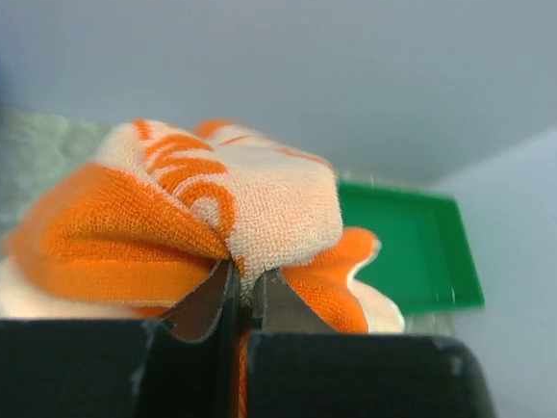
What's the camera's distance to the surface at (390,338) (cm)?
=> 3 cm.
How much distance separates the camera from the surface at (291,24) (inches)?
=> 17 in.
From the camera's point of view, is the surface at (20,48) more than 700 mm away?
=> No.
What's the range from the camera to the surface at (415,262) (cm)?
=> 81 cm.
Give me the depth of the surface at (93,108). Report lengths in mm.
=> 519 mm.
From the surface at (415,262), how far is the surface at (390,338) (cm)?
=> 83 cm.
